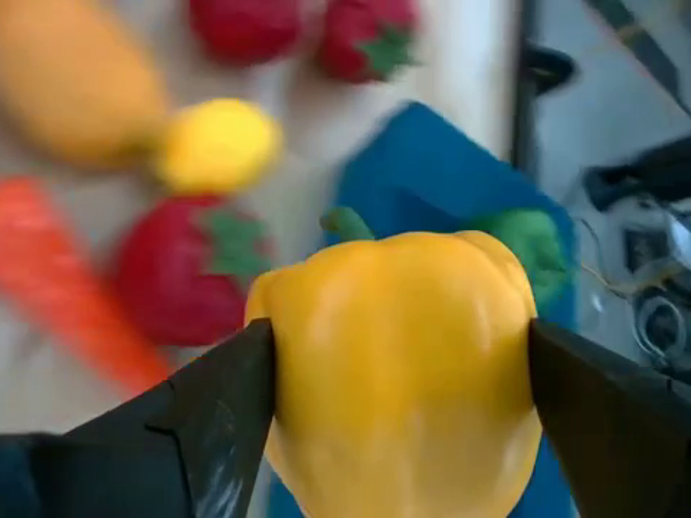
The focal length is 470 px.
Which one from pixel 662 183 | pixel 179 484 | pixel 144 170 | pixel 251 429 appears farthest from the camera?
pixel 662 183

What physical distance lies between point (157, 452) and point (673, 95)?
4347 millimetres

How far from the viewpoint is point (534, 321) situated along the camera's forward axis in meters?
0.10

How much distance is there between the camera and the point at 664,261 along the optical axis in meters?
2.58

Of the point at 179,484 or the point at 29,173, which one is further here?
the point at 29,173

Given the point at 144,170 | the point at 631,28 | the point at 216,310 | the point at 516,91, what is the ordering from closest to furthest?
the point at 216,310 < the point at 144,170 < the point at 516,91 < the point at 631,28

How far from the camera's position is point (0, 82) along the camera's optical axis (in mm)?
183

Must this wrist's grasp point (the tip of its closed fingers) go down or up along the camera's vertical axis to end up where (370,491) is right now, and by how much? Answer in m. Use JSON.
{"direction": "down", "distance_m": 0.029}

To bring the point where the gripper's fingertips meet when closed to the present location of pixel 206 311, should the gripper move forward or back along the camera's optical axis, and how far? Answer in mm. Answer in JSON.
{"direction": "forward", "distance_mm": 81}

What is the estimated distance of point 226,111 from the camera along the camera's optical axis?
0.23 metres

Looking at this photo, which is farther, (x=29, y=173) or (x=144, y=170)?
(x=144, y=170)

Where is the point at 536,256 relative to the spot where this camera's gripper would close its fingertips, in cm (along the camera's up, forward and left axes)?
(2.1, 18.9, -10.9)

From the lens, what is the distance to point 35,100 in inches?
7.12

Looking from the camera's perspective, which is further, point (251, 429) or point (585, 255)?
point (585, 255)

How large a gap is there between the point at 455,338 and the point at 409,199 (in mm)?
267

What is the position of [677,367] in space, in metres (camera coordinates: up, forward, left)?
(-0.548, 2.276, -1.673)

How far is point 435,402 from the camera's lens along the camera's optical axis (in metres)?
0.09

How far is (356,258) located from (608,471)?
0.06 metres

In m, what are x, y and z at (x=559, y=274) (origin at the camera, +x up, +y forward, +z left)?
(-0.010, 0.307, -0.143)

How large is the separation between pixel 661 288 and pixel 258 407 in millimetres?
3074

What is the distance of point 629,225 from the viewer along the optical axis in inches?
102.27

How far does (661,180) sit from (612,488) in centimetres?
263.0

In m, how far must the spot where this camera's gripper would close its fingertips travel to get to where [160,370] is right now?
0.14

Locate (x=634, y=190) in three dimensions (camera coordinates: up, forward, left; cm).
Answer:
(35.1, 233.4, -147.8)

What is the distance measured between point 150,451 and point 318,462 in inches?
1.82

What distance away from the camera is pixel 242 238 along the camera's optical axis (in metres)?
0.20

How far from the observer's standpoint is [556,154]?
7.457 feet
